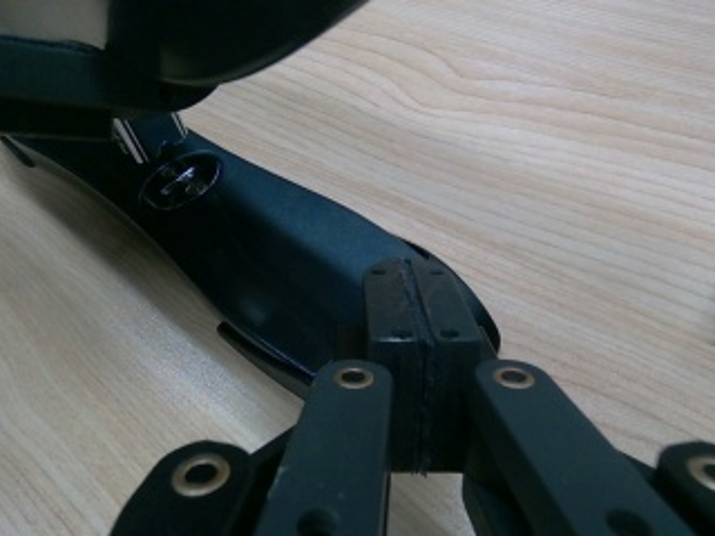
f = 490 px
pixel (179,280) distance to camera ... 15.2 centimetres
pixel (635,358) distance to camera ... 11.8 centimetres
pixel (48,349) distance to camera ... 14.2 centimetres
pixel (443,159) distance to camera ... 17.2 centimetres
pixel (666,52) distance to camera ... 19.5 centimetres
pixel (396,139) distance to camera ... 18.2 centimetres
